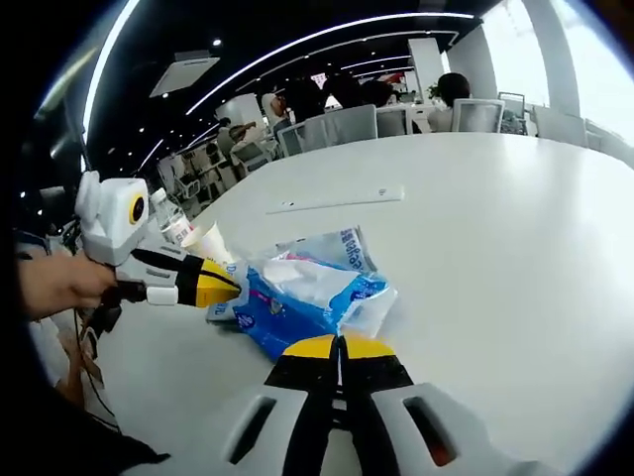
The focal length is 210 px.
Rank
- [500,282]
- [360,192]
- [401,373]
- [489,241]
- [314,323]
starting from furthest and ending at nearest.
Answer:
[360,192], [489,241], [500,282], [314,323], [401,373]

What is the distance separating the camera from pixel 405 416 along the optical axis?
4.6 centimetres

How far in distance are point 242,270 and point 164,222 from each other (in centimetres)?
18.0

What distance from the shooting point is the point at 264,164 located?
9.745 feet

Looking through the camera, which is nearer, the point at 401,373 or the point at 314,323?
the point at 401,373

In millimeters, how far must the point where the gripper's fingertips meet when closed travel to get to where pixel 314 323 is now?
33

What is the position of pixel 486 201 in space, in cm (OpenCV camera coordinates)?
(26.3, -7.0, 28.3)

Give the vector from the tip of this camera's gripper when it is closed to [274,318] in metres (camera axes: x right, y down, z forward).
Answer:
(-0.062, 0.011, 0.043)

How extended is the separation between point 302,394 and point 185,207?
517.5 centimetres

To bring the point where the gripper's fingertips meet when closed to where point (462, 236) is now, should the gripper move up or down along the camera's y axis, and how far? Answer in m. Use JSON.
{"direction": "up", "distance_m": 0.064}

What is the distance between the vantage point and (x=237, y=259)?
0.355 meters

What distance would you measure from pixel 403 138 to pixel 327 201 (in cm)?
59.2

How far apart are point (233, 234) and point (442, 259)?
1.409 feet

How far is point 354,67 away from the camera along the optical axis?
12.961 feet

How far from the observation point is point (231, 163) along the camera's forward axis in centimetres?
325.0

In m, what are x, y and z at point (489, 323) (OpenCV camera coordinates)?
(0.145, 0.075, 0.142)

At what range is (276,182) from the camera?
689mm

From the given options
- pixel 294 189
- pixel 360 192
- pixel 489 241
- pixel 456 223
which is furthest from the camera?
pixel 294 189

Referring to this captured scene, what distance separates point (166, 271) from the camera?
15.6 centimetres

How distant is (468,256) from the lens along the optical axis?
8.40 inches

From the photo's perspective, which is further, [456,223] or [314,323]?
[456,223]

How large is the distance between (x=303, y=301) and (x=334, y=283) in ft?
0.096

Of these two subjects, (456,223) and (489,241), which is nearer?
(489,241)

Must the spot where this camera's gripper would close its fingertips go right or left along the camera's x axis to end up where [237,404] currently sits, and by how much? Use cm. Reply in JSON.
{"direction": "left", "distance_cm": 4.4}

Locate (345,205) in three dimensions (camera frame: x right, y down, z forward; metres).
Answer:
(0.024, -0.071, 0.399)

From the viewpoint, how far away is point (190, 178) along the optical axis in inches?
160.08

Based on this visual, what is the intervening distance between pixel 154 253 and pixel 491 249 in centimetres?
39.3
